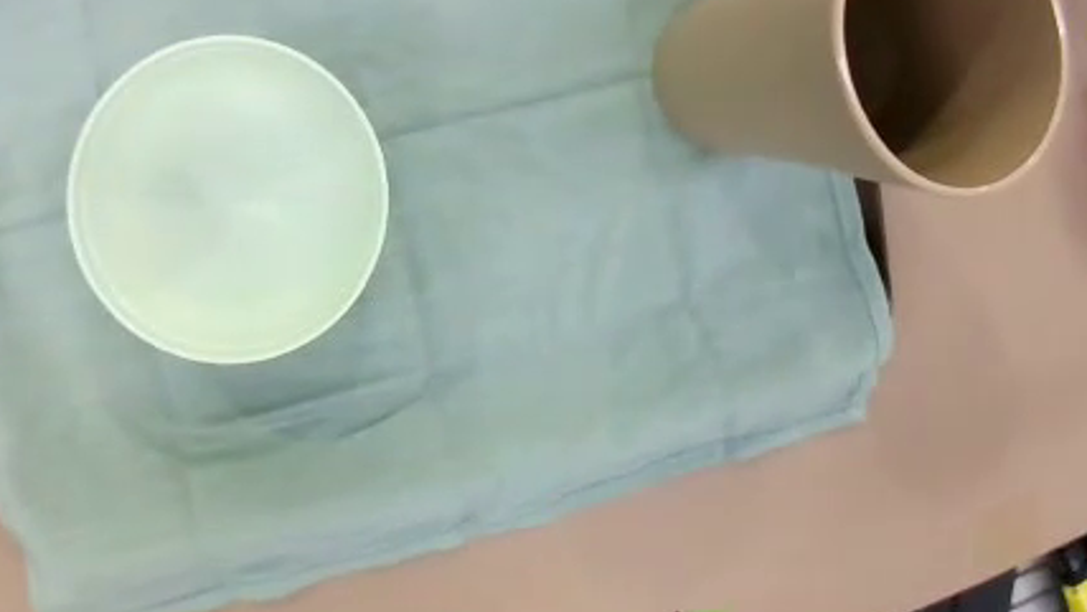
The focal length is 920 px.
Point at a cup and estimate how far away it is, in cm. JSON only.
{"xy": [895, 57], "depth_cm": 31.1}
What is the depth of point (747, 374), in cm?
39.2
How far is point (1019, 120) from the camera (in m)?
0.246
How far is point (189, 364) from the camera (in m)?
0.363
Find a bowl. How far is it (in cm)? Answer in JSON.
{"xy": [229, 196], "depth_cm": 35.4}
